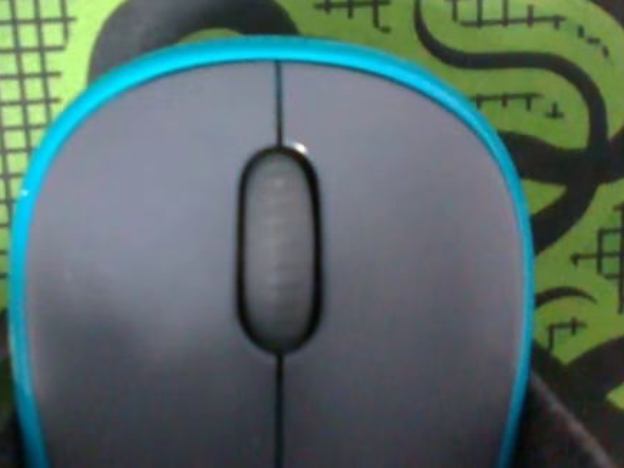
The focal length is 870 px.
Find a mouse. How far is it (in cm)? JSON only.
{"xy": [270, 302], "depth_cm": 8.8}
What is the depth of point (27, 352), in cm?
8.8
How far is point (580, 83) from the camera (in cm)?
13.0
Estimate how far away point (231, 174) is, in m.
0.089
